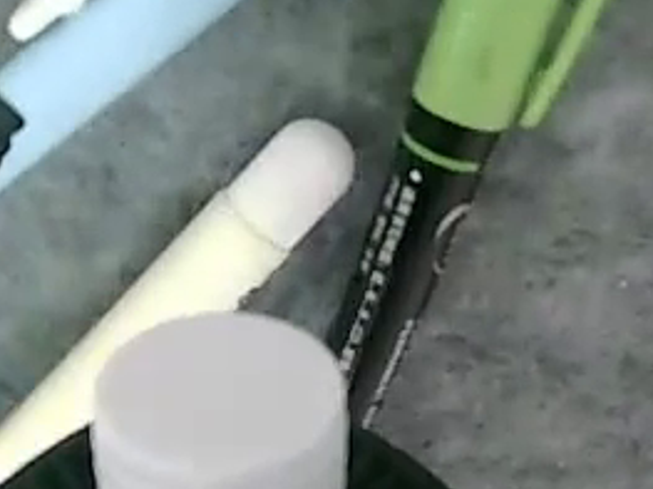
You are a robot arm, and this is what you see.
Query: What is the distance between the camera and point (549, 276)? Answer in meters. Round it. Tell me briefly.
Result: Looking through the camera, point (549, 276) is about 0.16 m away.
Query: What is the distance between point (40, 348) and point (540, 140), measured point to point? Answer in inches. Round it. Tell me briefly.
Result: A string stretched from point (40, 348) to point (540, 140) would measure 3 in.
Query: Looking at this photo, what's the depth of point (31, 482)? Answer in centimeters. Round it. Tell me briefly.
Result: Point (31, 482) lies at roughly 11 cm from the camera.
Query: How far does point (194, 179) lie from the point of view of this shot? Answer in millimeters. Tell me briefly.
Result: In camera coordinates, point (194, 179) has a depth of 155 mm.
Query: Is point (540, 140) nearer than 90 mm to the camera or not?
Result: No.
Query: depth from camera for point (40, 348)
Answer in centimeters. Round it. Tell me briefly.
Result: The camera is separated from point (40, 348) by 17 cm.
